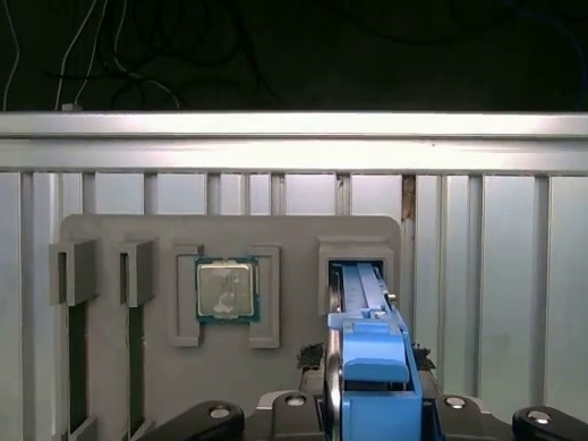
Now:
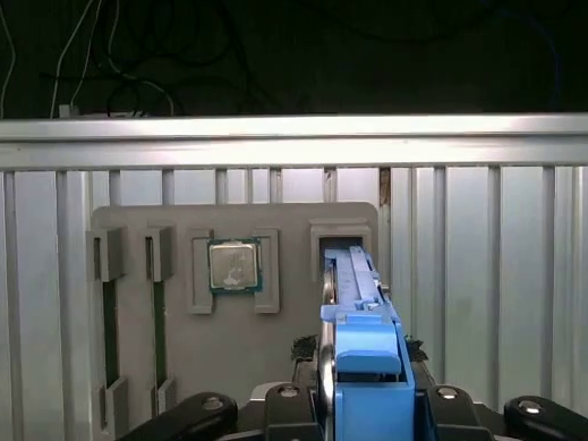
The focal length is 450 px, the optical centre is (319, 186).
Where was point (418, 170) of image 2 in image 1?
[449, 179]
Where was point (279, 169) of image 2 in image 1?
[282, 175]
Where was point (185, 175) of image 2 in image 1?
[171, 180]
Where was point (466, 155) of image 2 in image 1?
[507, 162]
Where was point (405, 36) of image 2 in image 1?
[422, 37]
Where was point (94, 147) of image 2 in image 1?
[66, 145]
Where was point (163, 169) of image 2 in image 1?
[145, 172]
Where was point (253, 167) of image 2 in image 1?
[251, 172]
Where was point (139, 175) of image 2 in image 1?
[118, 179]
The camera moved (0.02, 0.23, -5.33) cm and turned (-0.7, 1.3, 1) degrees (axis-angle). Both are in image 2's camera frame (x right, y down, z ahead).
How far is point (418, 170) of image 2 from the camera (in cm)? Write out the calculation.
Same point in image 1: (449, 179)
Lens distortion: small
Without the rotation = (449, 179) rotated by (0.7, -1.3, -1) degrees = (438, 171)
Shift in x = 438 - 418 = 20 px
Pixels from centre = 438 - 319 = 119 px
Depth = (focal length * move right - pixels from centre * move ahead) / shift = (450 * 0.02 - 119 * (-5.33)) / 20 = (9 - (-634.27)) / 20 = 643.27 / 20 = 32.2 cm
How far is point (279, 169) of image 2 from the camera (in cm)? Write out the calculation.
Same point in image 1: (282, 175)
Lens distortion: small
Without the rotation = (282, 175) rotated by (0.7, -1.3, -1) degrees = (271, 170)
Shift in x = 271 - 279 = -8 px, too small to triangulate
Depth by eye ~ 32.7 cm
